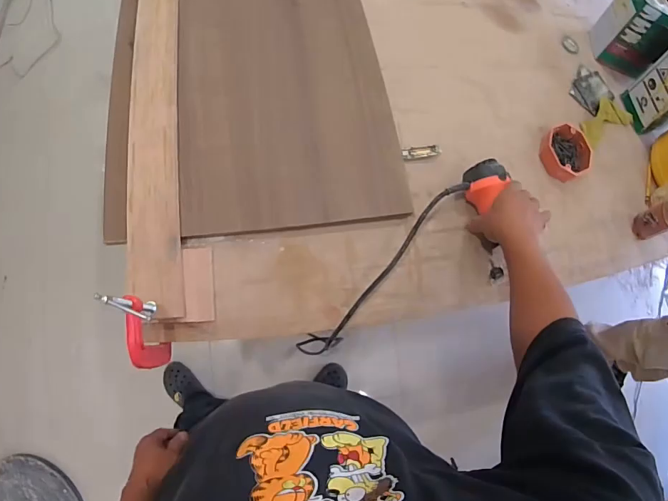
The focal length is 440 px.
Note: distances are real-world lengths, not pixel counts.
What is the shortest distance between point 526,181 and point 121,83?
2.412 ft

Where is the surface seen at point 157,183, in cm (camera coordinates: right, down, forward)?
(-26.3, -9.8, 61.6)

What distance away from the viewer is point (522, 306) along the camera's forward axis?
477 mm

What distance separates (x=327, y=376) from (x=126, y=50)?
1.07m

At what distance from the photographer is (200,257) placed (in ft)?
2.07

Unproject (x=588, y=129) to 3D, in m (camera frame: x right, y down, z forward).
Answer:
(0.539, -0.224, 0.777)

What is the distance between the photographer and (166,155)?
629mm

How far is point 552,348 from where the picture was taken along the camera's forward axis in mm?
383

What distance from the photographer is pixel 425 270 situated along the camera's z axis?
685 mm

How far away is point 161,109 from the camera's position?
63.6cm

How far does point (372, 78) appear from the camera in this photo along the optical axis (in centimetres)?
71.2

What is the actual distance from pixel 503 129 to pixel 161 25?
66.5cm

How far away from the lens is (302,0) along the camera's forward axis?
28.66 inches

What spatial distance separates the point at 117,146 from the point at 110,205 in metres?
0.10

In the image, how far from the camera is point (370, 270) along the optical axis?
2.216 feet

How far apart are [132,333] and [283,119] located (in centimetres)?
39.4

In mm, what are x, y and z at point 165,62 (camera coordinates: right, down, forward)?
(-280, -317, 656)

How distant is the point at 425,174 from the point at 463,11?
415mm
